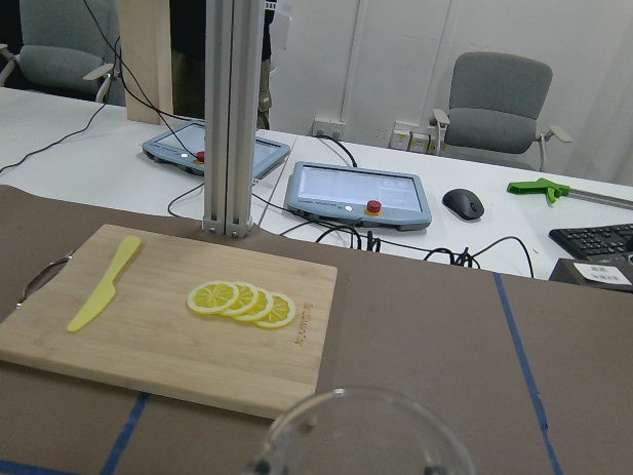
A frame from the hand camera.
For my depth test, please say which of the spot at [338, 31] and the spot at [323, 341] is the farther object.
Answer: The spot at [338, 31]
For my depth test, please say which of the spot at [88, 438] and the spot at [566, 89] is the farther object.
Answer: The spot at [566, 89]
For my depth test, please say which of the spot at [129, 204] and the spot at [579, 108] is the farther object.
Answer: The spot at [579, 108]
